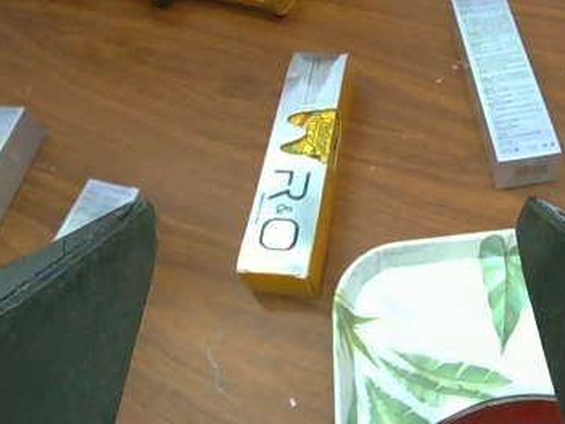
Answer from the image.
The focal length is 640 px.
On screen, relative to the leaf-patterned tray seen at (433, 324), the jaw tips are higher.
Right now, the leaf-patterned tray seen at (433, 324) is 276 mm from the gripper tips.
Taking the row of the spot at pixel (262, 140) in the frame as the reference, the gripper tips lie below it.
